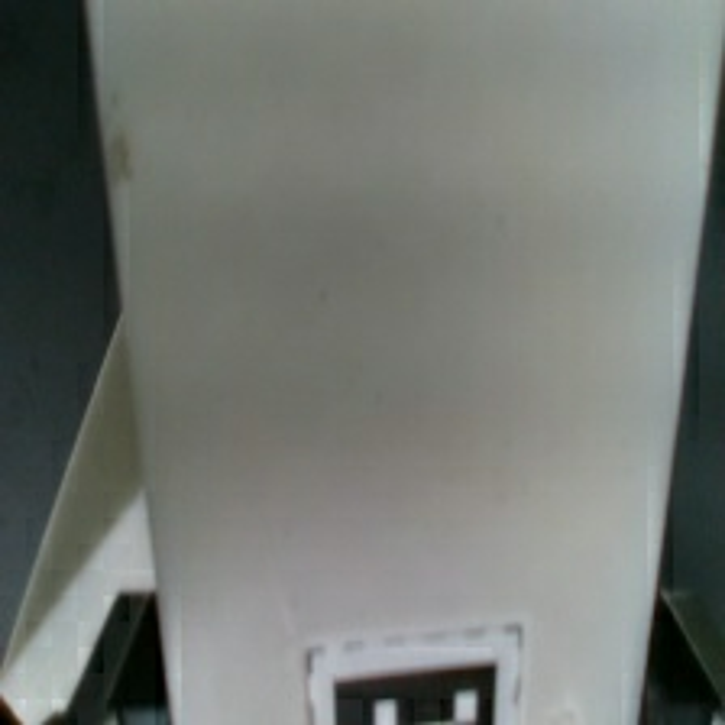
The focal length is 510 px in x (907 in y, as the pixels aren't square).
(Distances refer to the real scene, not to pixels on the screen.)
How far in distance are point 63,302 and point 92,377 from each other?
2.0 centimetres

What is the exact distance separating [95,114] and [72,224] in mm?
26

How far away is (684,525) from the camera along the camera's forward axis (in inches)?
11.92

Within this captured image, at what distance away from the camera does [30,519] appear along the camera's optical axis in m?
0.22

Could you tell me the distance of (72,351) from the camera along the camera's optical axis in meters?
0.21

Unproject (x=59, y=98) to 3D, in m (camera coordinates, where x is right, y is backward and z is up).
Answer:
(-0.115, -0.191, 0.054)

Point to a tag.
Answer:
[415,687]

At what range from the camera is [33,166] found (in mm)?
194

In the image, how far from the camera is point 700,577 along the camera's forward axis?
31.4 cm

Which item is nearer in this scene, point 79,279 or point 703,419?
point 79,279

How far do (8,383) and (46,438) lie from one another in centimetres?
1.9

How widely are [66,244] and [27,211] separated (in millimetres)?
15

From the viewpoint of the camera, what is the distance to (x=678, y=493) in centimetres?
29.6

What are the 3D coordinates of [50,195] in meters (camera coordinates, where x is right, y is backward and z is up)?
(-0.122, -0.197, 0.035)

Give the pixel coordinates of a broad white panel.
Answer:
(406, 357)

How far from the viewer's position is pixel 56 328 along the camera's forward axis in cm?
20.7

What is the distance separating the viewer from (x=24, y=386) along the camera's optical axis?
0.685 ft
